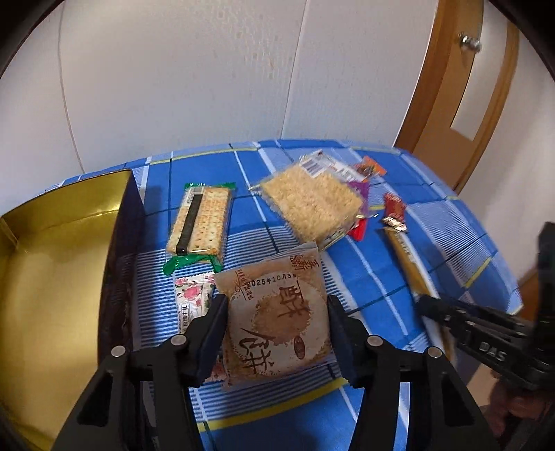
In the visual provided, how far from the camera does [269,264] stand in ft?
0.401

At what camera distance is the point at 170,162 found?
263 mm

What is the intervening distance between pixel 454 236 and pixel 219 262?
13.53 inches

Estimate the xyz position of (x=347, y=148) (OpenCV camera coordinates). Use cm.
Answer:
(13.3, -17.7, 35.8)

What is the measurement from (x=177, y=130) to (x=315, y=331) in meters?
0.353

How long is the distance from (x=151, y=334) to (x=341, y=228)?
0.183m

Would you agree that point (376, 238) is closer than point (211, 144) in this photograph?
Yes

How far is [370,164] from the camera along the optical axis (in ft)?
0.966

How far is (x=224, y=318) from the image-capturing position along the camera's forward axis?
0.098 metres

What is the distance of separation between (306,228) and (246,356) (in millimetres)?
125

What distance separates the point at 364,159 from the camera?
1.008 ft

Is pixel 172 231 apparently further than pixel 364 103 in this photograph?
No

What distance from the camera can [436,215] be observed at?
278 millimetres

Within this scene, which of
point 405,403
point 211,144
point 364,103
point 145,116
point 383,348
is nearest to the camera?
point 383,348

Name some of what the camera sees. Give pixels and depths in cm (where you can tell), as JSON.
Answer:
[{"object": "open gold-lined box", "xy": [52, 284]}, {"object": "gold stick sachet", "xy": [408, 257], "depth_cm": 18.6}, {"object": "red wrapper", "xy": [359, 229], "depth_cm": 21.0}, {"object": "brown pastry packet", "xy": [276, 319], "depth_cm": 10.2}, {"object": "rice cracker pack", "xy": [312, 205], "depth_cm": 19.9}, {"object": "floral candy", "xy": [193, 302], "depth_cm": 13.7}]

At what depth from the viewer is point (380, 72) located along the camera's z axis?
0.314 m

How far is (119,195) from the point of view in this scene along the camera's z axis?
0.590ft

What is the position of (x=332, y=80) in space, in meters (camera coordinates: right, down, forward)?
(0.109, -0.312, 0.313)
